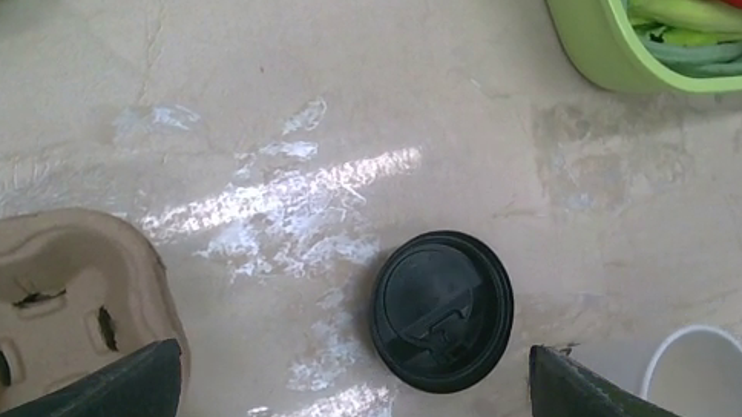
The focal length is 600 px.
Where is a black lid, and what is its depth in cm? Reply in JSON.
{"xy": [442, 299], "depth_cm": 36.9}
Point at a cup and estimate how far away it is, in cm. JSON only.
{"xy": [698, 373], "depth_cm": 37.1}
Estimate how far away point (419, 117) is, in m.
0.381
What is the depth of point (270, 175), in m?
0.346
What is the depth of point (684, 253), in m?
0.454
